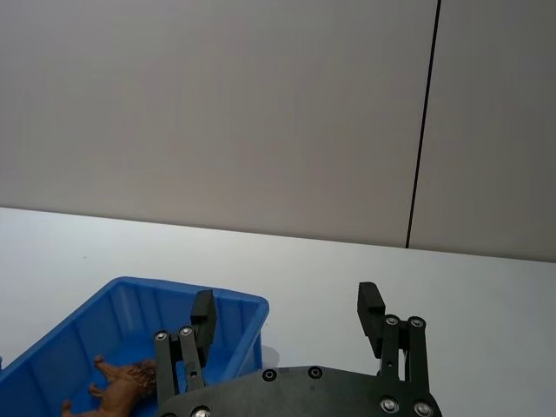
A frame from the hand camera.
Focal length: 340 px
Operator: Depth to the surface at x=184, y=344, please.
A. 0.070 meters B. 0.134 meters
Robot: B
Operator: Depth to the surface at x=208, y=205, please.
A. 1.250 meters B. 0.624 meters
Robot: B
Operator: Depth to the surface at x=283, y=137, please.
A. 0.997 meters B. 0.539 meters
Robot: B
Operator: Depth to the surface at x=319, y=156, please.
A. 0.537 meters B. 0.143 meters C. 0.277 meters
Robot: A
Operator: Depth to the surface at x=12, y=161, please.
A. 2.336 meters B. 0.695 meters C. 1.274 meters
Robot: B
